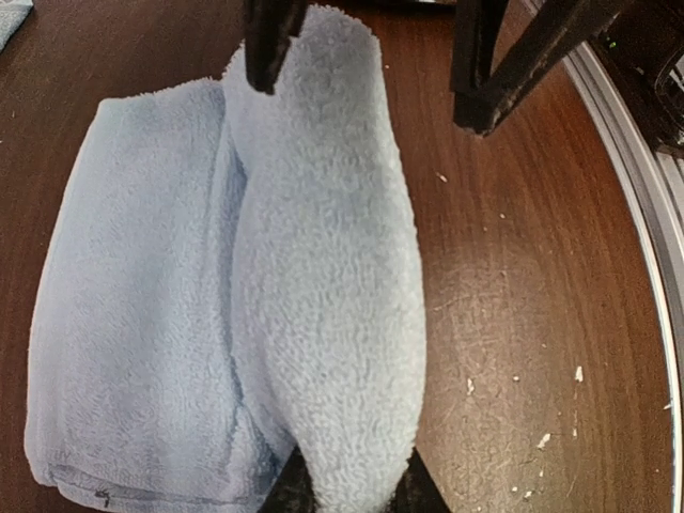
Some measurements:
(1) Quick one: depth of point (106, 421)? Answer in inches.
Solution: Approximately 3.8 in.
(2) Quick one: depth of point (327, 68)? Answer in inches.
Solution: Approximately 3.5 in.
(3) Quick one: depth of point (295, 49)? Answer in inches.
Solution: Approximately 3.5 in.
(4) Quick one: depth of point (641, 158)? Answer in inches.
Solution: Approximately 7.1 in.
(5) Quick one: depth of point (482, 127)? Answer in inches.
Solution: Approximately 3.8 in.
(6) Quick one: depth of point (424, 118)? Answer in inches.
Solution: Approximately 6.5 in.
